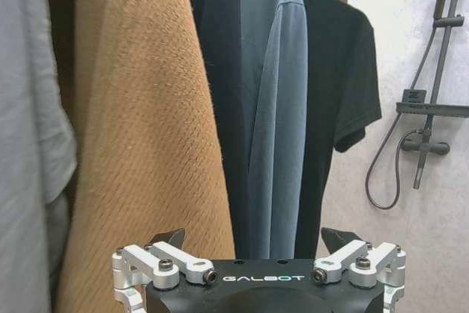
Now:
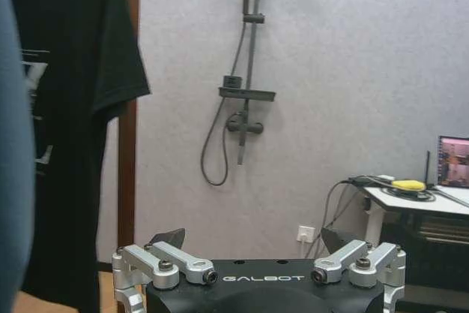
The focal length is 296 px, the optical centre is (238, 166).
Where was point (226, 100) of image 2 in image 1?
[402, 117]
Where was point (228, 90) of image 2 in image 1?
[407, 105]
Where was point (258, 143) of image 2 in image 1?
[439, 166]
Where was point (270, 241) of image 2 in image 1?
[448, 283]
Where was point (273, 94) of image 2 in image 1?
out of view
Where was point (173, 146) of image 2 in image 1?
[336, 163]
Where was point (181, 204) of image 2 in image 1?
[339, 224]
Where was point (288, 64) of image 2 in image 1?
out of view
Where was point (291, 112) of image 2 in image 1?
out of view
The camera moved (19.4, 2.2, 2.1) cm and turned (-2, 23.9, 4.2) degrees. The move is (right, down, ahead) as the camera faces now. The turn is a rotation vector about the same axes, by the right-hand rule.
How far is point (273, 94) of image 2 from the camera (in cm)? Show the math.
In image 1: out of view, so can't triangulate
Estimated depth ≈ 142.1 cm
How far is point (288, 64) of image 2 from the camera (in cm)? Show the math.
In image 1: out of view, so can't triangulate
Estimated depth ≈ 149.6 cm
